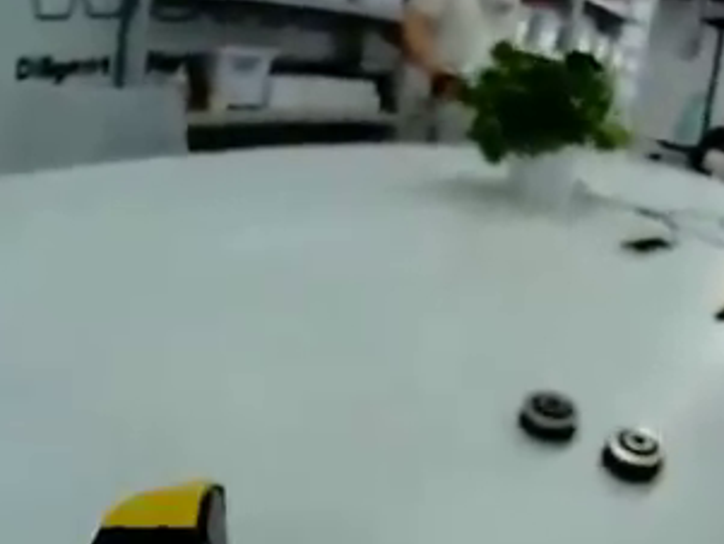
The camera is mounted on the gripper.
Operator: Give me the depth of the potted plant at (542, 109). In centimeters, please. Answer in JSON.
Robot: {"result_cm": 85.4}
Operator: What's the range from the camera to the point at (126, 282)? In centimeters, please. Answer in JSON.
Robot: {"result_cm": 51.4}
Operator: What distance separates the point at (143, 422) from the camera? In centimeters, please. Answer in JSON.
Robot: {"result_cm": 32.4}
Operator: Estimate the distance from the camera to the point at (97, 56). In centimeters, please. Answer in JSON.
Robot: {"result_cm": 216.8}
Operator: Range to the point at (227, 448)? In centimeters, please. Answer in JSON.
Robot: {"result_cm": 31.2}
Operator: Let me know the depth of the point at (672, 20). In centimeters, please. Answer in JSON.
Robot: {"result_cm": 411.3}
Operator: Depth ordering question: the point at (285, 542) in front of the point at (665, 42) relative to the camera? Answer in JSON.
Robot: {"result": true}
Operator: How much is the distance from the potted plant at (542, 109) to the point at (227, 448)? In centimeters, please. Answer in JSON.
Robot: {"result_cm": 79.3}
